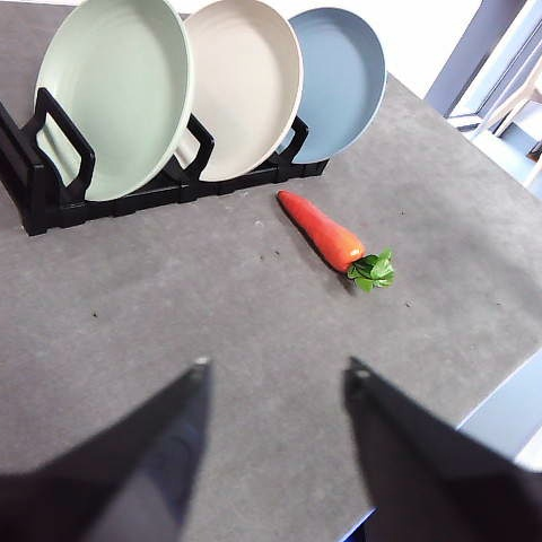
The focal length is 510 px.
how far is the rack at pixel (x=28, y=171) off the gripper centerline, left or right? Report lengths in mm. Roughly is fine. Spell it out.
two hundred one millimetres to the left

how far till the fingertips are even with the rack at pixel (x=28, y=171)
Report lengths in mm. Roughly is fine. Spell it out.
three hundred millimetres

